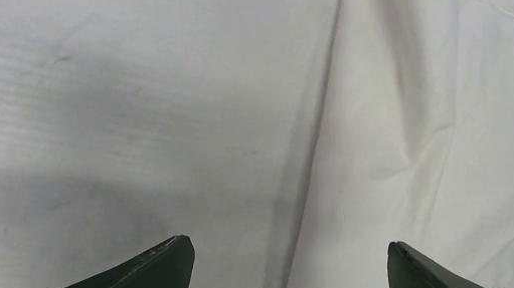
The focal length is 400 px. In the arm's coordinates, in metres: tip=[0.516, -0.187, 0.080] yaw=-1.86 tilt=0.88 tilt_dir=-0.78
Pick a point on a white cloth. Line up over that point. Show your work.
White cloth: at (468, 90)
Going straight down, the gripper lands at: (234, 221)
Error right in the picture ≈ 0.159 m
Error up in the picture ≈ 0.076 m
Picture right, in the arm's axes = (cos(yaw), sin(yaw)) = (cos(-1.86), sin(-1.86)) = (-0.285, -0.958)
Picture up, in the arm's axes = (-sin(yaw), cos(yaw)) = (0.958, -0.285)
Move = error right × picture right + error up × picture up = 0.159 × (-0.285, -0.958) + 0.076 × (0.958, -0.285) = (0.027, -0.174) m
Goal = tip + move = (0.516, -0.187) + (0.027, -0.174) = (0.543, -0.361) m
Length of the move = √(0.027² + (-0.174)²) = 0.176 m
Lined up before the move (within 0.02 m)? 0.176 ≥ 0.02, so no
